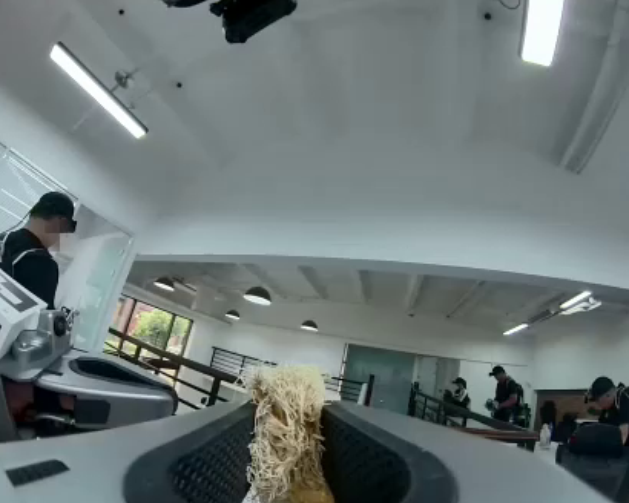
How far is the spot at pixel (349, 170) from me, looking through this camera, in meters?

2.275 meters

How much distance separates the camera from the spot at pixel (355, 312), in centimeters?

622.5 centimeters

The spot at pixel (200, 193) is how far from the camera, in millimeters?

2839 millimeters

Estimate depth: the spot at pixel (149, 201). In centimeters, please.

283.2 centimeters

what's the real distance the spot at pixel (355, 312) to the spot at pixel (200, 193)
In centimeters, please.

492.7 centimeters

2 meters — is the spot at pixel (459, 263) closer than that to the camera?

yes

